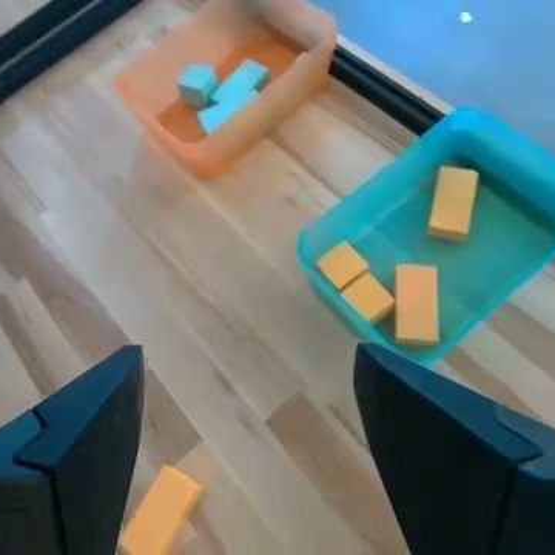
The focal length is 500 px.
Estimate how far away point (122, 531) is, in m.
0.35
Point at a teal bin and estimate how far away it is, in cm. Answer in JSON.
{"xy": [498, 247], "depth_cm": 40.2}
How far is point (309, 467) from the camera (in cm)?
36.7
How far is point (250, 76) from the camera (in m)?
0.51
